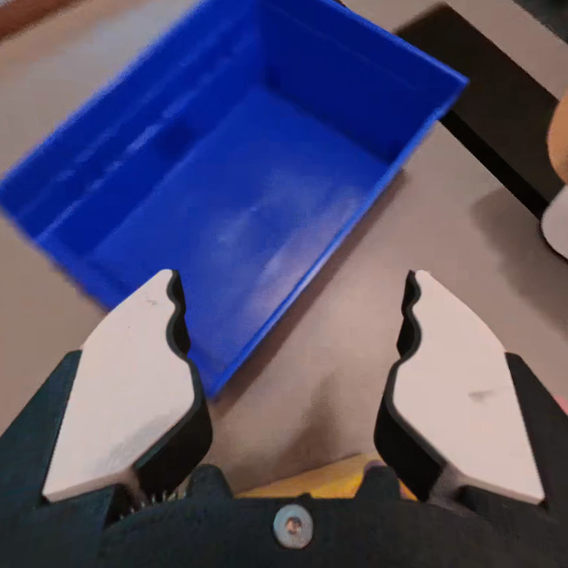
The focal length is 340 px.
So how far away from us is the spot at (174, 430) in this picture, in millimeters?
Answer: 67 mm
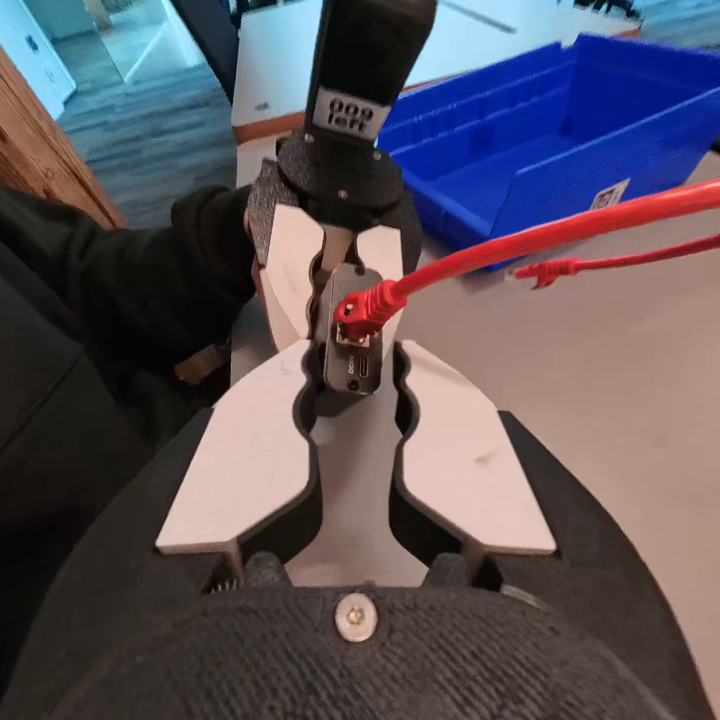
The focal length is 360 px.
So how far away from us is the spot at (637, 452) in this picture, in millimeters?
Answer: 236 mm
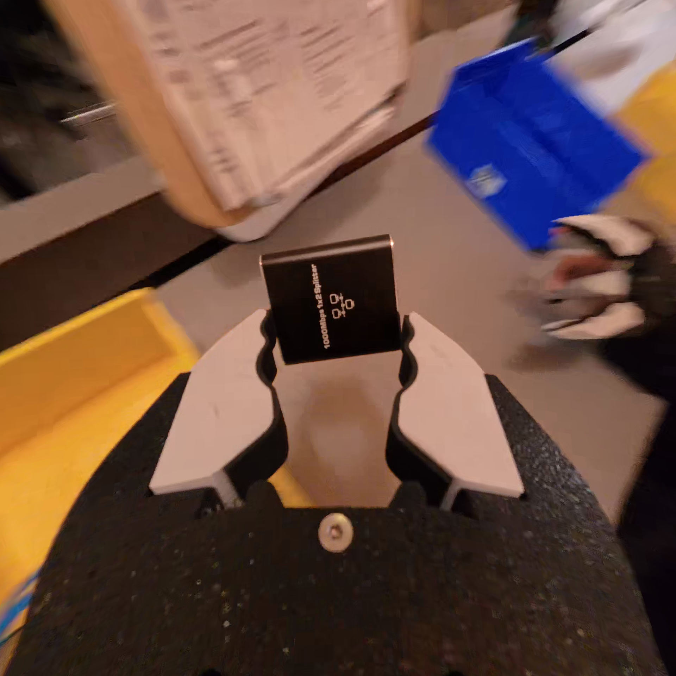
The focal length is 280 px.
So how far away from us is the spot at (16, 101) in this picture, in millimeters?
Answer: 1166 mm
